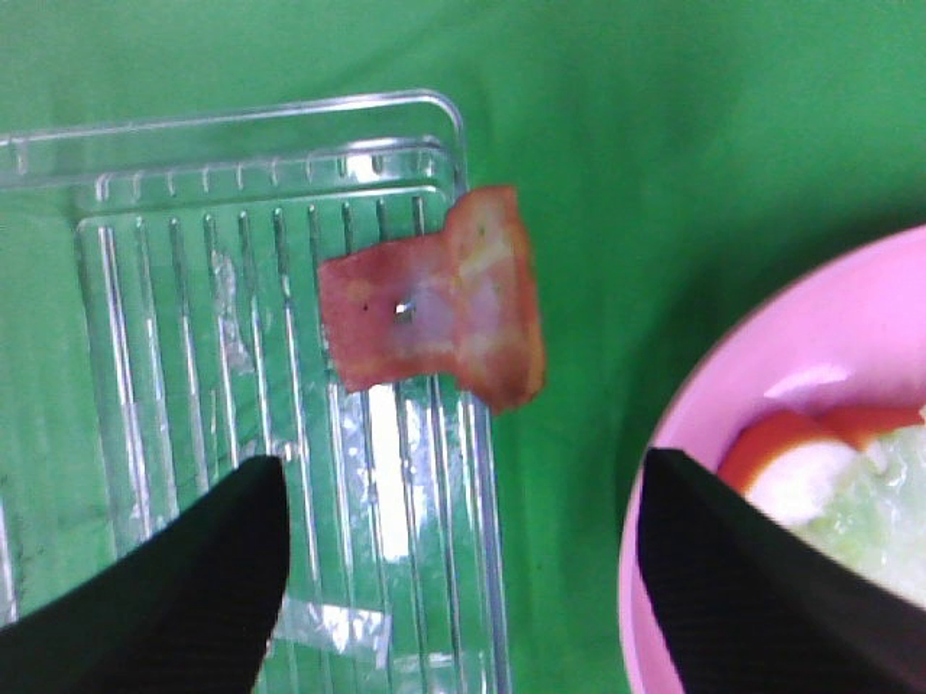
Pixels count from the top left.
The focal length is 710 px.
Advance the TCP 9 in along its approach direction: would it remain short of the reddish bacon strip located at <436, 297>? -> No.
